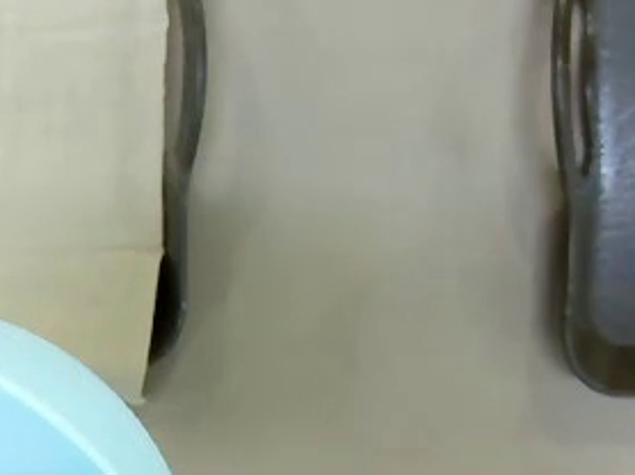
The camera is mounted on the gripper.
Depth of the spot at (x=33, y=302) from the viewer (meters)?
approx. 0.385 m
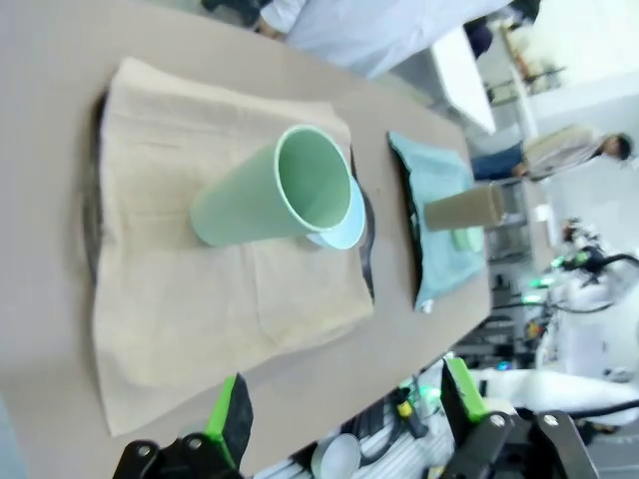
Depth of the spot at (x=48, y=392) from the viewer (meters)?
approx. 0.235 m
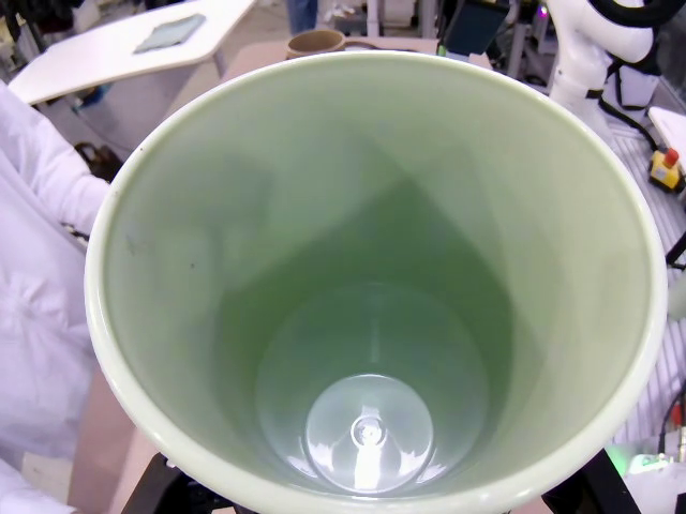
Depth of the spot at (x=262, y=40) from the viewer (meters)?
approx. 2.753 m
